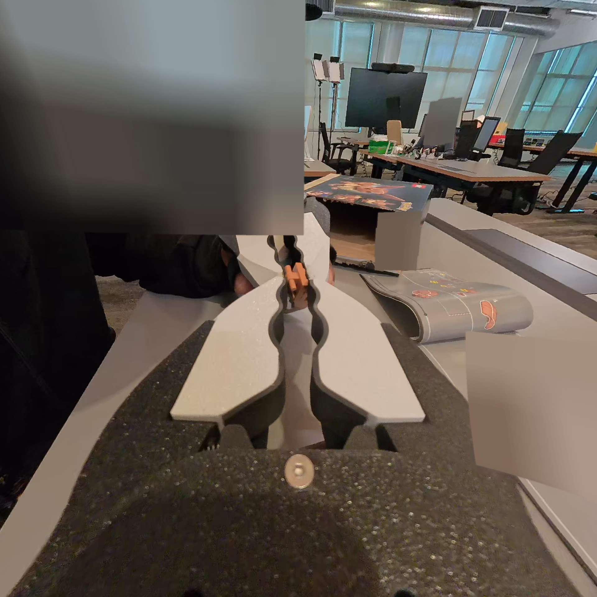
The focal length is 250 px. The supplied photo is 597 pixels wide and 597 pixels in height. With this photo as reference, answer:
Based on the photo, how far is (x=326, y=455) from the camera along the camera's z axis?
0.05 m

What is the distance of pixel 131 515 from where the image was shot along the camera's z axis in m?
0.04

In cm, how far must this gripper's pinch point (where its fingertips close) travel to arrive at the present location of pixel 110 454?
10.7

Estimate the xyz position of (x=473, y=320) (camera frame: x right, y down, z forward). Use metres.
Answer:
(0.179, 0.023, 0.257)

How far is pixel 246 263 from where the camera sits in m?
0.17

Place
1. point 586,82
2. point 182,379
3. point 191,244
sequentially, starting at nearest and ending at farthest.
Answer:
1. point 182,379
2. point 191,244
3. point 586,82

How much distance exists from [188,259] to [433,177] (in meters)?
2.80

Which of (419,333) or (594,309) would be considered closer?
(419,333)

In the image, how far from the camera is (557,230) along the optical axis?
3.05 m

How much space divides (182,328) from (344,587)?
0.29 metres

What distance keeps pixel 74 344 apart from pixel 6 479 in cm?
11.1

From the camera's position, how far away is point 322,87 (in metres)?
4.86

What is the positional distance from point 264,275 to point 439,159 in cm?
344.5

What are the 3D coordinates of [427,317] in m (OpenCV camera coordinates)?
(0.131, 0.019, 0.254)

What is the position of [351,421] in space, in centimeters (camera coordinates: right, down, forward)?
(1.4, 3.3, 6.7)

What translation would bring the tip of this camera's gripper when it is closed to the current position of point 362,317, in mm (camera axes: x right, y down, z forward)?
(25, 17, -46)

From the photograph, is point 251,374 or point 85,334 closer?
point 251,374

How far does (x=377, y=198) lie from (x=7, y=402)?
1.800ft

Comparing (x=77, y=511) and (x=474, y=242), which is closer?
(x=77, y=511)

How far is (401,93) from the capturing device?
4436 millimetres

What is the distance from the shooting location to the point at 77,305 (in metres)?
0.26

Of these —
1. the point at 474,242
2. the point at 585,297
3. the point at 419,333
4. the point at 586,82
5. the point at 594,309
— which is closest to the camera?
the point at 419,333

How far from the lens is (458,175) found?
6.569ft

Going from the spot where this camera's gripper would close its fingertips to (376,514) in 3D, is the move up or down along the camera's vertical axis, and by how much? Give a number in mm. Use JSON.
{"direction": "down", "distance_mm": 48}

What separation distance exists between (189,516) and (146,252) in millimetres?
326

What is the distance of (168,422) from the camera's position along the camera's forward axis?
0.202 ft

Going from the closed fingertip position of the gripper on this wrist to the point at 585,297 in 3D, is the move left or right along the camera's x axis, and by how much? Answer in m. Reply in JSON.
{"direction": "right", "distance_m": 0.406}
